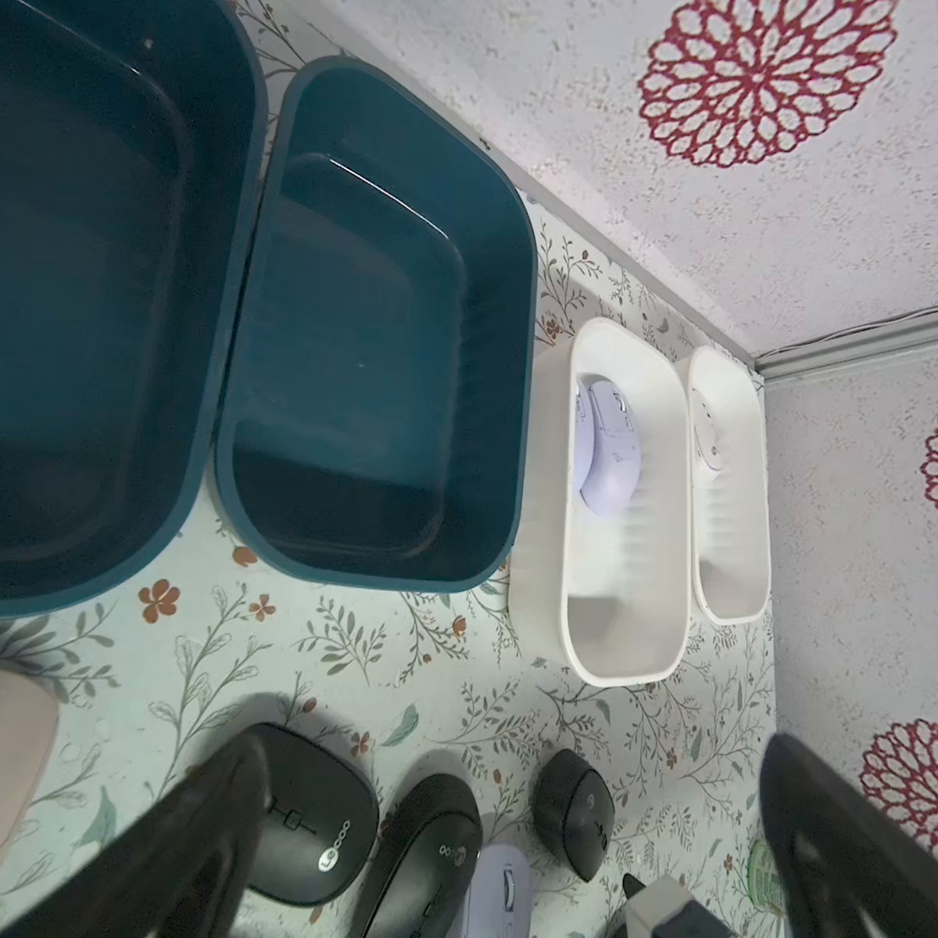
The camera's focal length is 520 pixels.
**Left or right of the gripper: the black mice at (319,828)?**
Should be left.

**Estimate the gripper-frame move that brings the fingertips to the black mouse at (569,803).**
It's 34 mm to the right, 272 mm down and 162 mm forward in the gripper's frame.

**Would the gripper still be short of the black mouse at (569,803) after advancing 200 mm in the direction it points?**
Nope.

